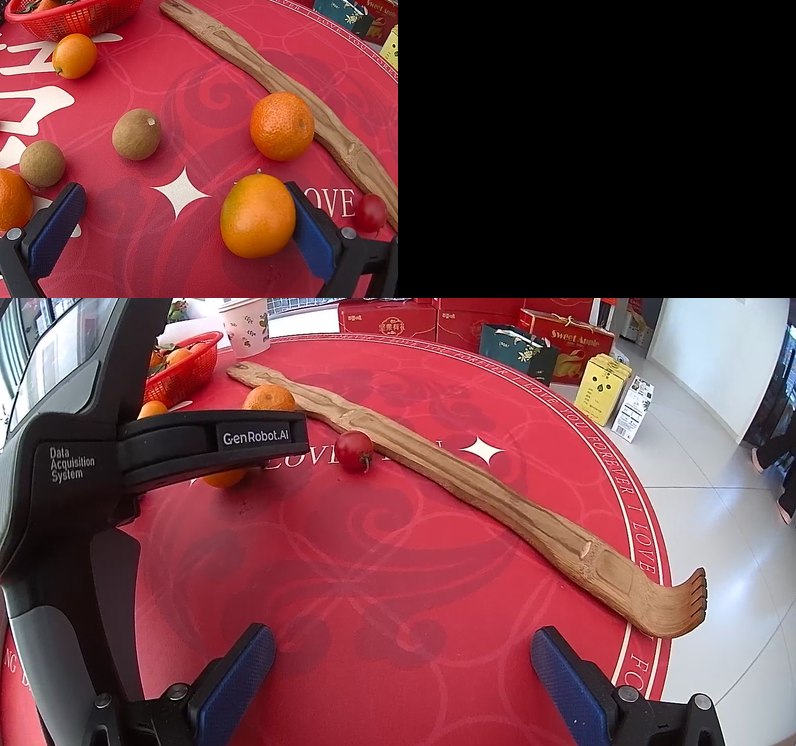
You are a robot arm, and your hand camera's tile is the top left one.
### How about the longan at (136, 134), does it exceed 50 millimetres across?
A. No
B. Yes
A. No

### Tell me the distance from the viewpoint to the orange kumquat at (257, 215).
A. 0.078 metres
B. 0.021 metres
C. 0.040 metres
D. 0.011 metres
A. 0.078 metres

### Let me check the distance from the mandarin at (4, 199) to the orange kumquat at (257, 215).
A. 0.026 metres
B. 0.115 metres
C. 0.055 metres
B. 0.115 metres

